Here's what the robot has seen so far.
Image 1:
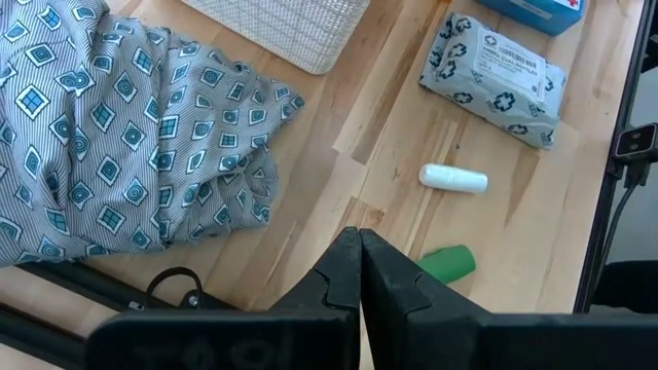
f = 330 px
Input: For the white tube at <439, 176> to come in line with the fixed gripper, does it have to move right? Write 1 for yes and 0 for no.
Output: 0
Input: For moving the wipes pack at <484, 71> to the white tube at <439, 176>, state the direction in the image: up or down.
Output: down
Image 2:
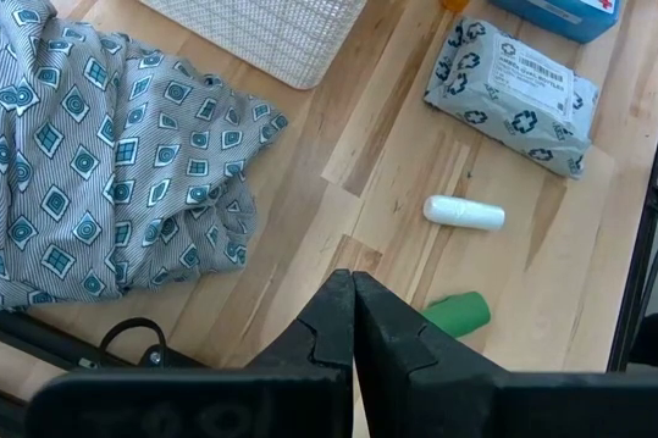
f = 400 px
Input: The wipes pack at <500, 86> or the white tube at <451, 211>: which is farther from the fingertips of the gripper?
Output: the wipes pack
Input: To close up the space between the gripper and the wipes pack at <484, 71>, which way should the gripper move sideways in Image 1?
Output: right
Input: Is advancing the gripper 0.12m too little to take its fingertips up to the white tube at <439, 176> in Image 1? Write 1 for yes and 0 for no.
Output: 1
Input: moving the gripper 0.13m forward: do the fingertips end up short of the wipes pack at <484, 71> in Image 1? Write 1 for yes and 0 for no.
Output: 1
